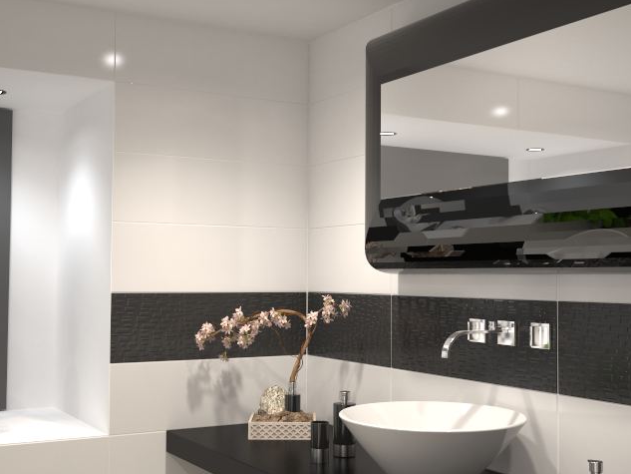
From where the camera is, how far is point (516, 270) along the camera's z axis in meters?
2.68

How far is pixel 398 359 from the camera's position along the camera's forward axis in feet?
11.0

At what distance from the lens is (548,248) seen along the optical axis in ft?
7.94

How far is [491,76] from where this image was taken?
254 centimetres

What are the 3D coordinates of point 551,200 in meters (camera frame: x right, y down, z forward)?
(0.63, -0.10, 2.34)

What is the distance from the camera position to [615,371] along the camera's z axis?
2456 millimetres

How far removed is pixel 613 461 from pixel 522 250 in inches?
24.9

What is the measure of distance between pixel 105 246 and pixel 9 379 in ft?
3.26

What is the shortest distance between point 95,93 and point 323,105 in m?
0.98

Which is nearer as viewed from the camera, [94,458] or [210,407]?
[94,458]

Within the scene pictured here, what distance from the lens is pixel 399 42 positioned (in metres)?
3.00

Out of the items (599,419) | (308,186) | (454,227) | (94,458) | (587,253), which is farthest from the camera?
(308,186)

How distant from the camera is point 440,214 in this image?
275cm

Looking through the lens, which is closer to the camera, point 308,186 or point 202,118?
point 202,118

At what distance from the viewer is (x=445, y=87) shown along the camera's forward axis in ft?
8.95

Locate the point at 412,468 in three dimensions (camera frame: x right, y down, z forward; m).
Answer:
(0.27, 0.65, 2.48)

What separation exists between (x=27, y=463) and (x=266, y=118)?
5.61ft

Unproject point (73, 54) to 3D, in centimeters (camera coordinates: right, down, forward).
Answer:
(-94, -71, 345)

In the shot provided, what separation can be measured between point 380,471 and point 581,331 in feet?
2.60

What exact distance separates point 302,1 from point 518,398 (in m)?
1.69

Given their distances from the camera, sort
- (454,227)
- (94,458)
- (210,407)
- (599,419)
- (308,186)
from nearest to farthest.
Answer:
(599,419) < (454,227) < (94,458) < (210,407) < (308,186)

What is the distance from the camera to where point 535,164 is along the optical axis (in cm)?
238

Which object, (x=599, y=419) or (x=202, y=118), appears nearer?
(x=599, y=419)
